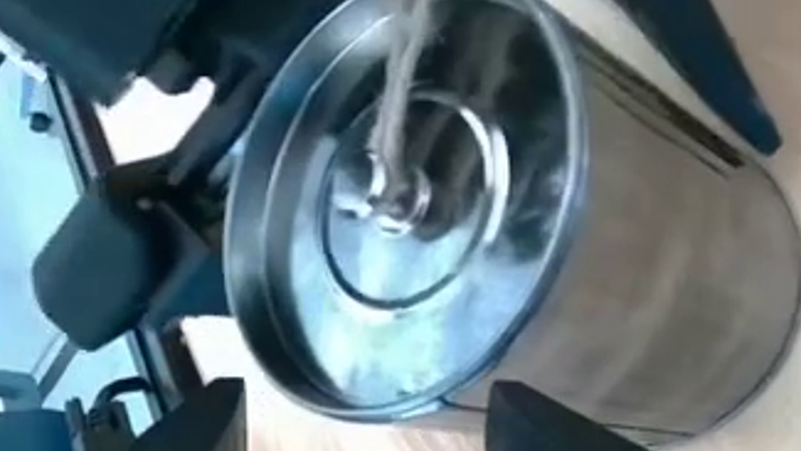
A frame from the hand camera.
Looking down the gripper's axis, the fingertips are behind the holder at column 504, row 232 by 20 mm.
The alignment correction needed for the holder at column 504, row 232 in the gripper's own frame is 20 mm to the right and 20 mm up.
